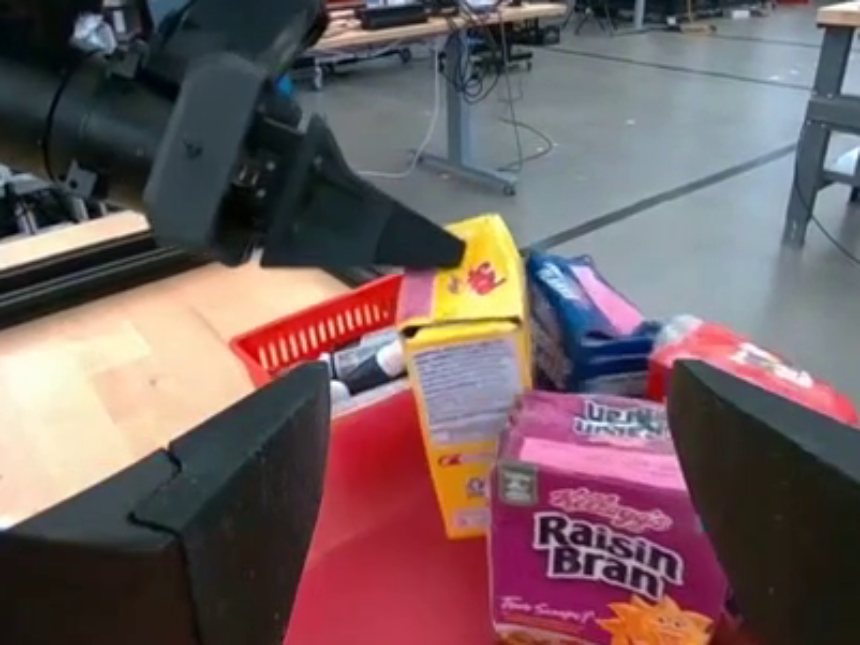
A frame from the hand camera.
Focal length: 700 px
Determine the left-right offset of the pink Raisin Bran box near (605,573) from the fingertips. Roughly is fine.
Maybe 5 cm to the right.
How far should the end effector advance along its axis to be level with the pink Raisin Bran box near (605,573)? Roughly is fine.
Still 8 cm.
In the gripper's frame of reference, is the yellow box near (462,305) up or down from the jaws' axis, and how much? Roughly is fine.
The gripper should go 5 cm down.
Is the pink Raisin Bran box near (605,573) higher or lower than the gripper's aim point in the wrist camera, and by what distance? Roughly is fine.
12 cm down in the tool frame.
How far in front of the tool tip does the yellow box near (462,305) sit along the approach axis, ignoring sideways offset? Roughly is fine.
Roughly 14 cm ahead of the tips.
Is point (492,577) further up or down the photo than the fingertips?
In the photo, point (492,577) appears further down.
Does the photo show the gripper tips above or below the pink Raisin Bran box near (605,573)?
In the photo, the gripper tips are above the pink Raisin Bran box near (605,573).
